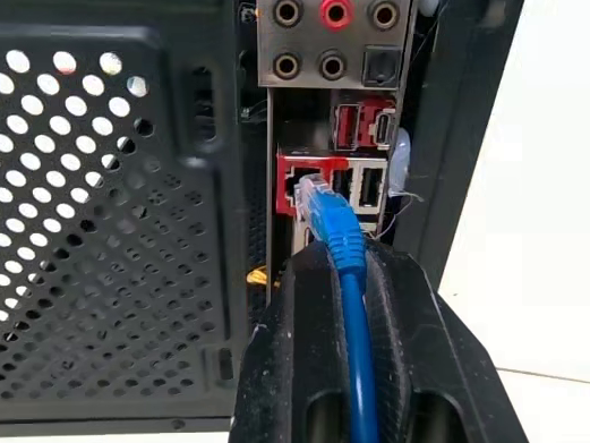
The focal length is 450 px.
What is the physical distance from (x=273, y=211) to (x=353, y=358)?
7.6 cm

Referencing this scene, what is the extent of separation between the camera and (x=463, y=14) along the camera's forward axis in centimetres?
11.7

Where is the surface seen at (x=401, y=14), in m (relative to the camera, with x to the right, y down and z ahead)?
(0.027, -0.053, 0.112)

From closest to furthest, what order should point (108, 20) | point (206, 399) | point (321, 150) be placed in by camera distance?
point (108, 20)
point (321, 150)
point (206, 399)

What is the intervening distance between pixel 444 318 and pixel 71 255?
0.12 metres

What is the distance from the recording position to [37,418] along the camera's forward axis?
0.19m

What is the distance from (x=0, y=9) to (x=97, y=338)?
0.372 ft

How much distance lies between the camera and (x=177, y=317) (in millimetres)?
165

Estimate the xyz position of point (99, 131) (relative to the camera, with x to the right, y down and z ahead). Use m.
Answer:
(-0.055, -0.025, 0.124)

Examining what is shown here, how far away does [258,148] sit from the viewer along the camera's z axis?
132 millimetres

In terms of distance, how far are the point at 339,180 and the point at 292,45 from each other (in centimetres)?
4.4

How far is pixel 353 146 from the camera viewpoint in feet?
0.44

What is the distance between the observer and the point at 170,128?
0.12 meters

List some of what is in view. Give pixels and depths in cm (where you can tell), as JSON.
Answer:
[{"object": "blue ethernet cable", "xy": [347, 283]}, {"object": "red-framed port", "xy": [292, 164], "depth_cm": 13.4}]

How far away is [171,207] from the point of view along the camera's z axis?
139mm

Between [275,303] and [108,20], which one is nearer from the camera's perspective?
[275,303]

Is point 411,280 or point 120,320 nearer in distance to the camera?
point 411,280

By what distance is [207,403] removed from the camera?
0.19 meters
